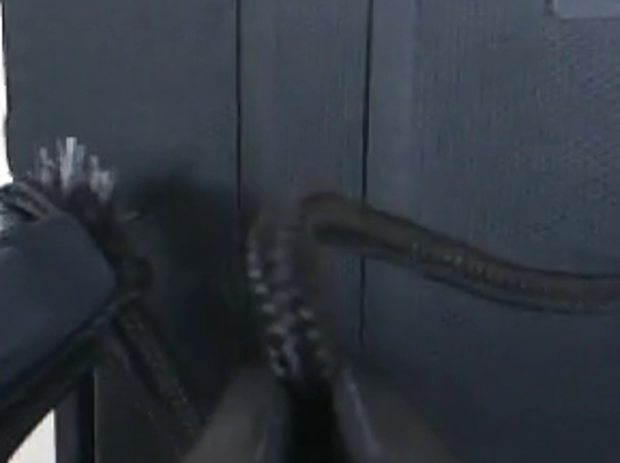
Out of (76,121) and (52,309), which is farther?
(76,121)

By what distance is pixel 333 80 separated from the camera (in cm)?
23.9

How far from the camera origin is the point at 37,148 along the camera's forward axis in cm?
30.6

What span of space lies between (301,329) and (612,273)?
10.9 centimetres

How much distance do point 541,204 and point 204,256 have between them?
9.4 centimetres

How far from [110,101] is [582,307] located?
5.62 inches

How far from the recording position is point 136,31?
27.7 centimetres

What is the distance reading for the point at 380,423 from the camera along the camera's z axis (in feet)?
0.33

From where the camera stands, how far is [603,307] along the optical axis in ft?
0.67

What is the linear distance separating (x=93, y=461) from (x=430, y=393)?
12.9cm

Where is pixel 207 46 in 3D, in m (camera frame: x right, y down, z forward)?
(-0.026, -0.046, 0.262)

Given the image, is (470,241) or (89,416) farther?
(89,416)

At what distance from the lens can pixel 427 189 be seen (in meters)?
0.23

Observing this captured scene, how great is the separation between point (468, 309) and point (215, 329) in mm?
73

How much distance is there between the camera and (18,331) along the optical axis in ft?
0.73

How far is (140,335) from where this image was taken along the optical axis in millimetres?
274

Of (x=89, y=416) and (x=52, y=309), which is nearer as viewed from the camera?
(x=52, y=309)

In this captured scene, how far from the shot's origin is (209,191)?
0.877 ft

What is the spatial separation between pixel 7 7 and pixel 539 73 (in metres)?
0.17

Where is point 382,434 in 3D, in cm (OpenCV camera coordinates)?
(0.7, 1.8, 9.7)

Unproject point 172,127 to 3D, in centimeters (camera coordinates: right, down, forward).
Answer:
(-3.6, -2.7, 27.3)
